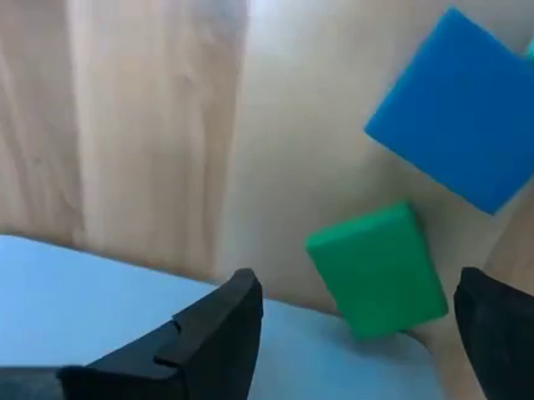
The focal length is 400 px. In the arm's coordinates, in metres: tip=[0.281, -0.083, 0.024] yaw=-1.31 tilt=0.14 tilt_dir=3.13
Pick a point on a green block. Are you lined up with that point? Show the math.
Green block: at (368, 252)
Going straight down, the gripper lands at: (356, 277)
Error right in the image ≈ 0.002 m
Error up in the image ≈ 0.009 m
Image right, in the arm's axes = (cos(yaw), sin(yaw)) = (cos(-1.31), sin(-1.31)) = (0.258, -0.966)
Image up, in the arm's axes = (-sin(yaw), cos(yaw)) = (0.966, 0.258)
Move = error right × image right + error up × image up = 0.002 × (0.258, -0.966) + 0.009 × (0.966, 0.258) = (0.009, 0.000) m
Goal = tip + move = (0.281, -0.083) + (0.009, 0.000) = (0.290, -0.083) m
Length of the move = √(0.009² + 0.000²) = 0.009 m
Lined up (within 0.02 m)? 0.009 < 0.02, so yes
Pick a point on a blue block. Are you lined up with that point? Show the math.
Blue block: at (473, 118)
Going straight down, the gripper lands at: (356, 277)
Error right in the image ≈ 0.024 m
Error up in the image ≈ 0.047 m
Image right, in the arm's axes = (cos(yaw), sin(yaw)) = (cos(-1.31), sin(-1.31)) = (0.258, -0.966)
Image up, in the arm's axes = (-sin(yaw), cos(yaw)) = (0.966, 0.258)
Move = error right × image right + error up × image up = 0.024 × (0.258, -0.966) + 0.047 × (0.966, 0.258) = (0.052, -0.011) m
Goal = tip + move = (0.281, -0.083) + (0.052, -0.011) = (0.333, -0.094) m
Length of the move = √(0.052² + (-0.011)²) = 0.053 m
Lined up (within 0.02 m)? 0.053 ≥ 0.02, so no
